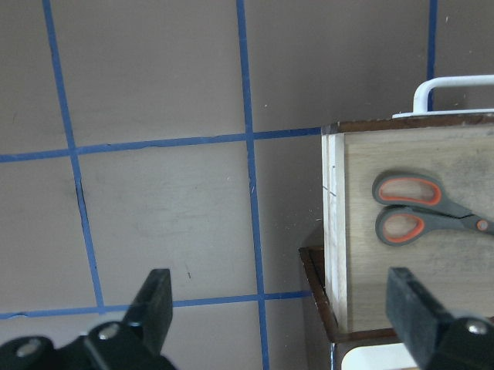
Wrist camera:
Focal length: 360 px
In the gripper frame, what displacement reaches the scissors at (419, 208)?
6.2 inches right, 1.2 inches down, 8.6 inches forward

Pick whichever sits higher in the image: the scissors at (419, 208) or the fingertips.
the scissors at (419, 208)

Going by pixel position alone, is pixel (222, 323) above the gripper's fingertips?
no

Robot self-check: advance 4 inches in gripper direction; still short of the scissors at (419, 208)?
yes

